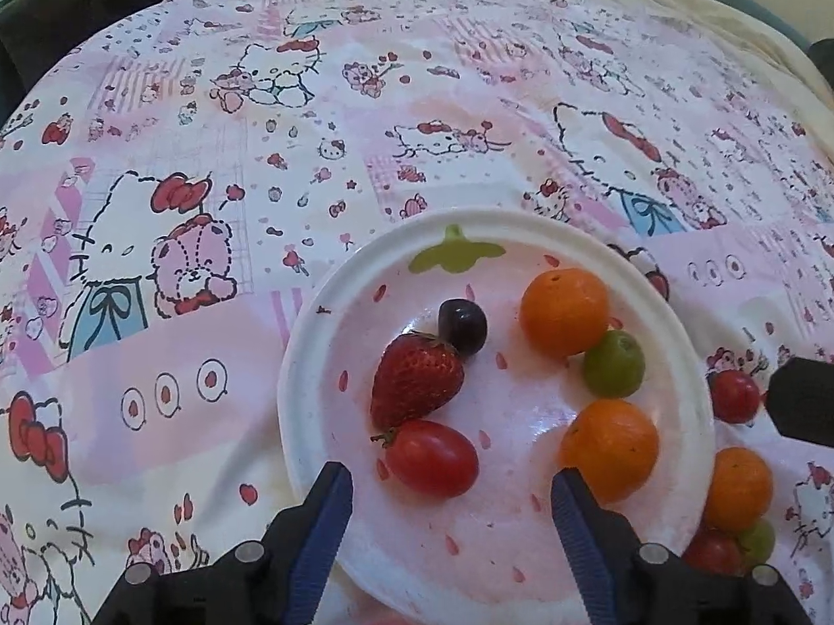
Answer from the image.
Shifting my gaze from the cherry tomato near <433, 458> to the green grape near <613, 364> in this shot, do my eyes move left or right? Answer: Right.
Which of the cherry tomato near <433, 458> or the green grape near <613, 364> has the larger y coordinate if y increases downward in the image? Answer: The cherry tomato.
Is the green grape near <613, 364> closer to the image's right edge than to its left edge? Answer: Yes.
